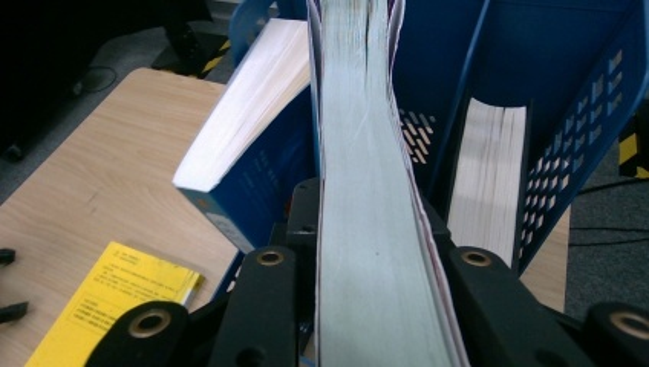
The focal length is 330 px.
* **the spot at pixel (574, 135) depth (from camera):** 0.230 meters
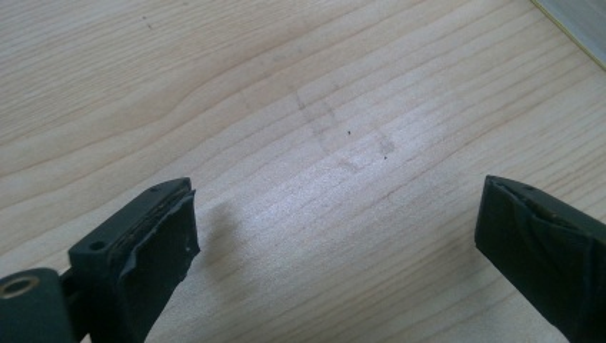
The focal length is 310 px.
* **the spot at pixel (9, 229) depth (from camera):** 0.113 meters
